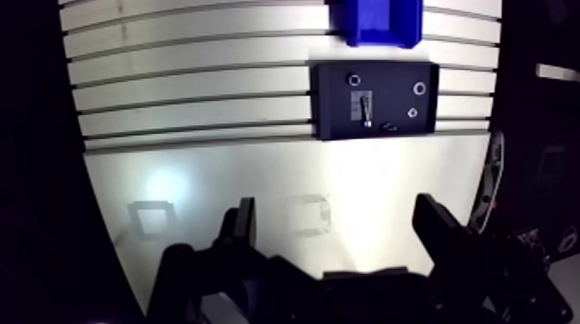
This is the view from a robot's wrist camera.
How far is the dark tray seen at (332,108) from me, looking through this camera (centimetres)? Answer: About 53.9 cm
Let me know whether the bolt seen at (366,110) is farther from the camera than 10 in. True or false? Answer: True
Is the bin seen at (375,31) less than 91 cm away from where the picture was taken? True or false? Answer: True
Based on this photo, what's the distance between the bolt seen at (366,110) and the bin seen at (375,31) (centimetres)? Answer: About 13.5 cm
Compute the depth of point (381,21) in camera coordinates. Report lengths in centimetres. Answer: About 48.2 cm
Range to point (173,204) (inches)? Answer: About 23.8 in
